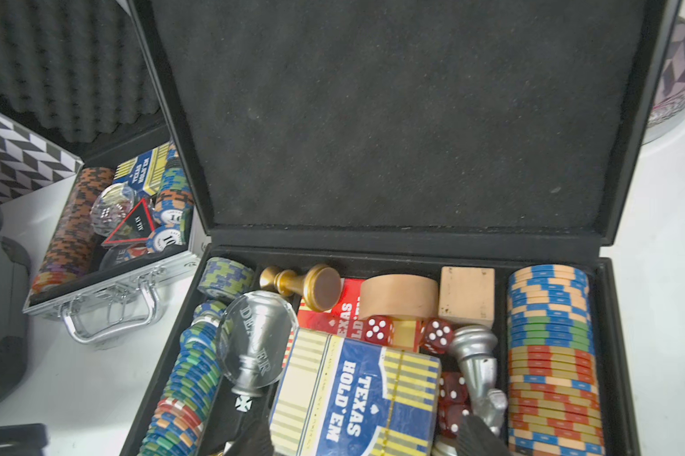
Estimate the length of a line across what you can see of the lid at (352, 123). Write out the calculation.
True size: about 29.1 cm
Opposite edges: (169, 123), (645, 123)
Size in the image = 645 - 169 = 476 px
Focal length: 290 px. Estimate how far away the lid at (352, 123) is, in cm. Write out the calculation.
Depth = focal length * true size / size in the image = 290 * 29.1 / 476 = 17.7 cm
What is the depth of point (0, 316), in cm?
31.5
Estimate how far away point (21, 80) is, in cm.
31.8
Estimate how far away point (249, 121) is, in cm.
21.1
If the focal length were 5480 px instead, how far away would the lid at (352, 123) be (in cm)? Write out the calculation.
Depth = focal length * true size / size in the image = 5480 * 29.1 / 476 = 335.0 cm
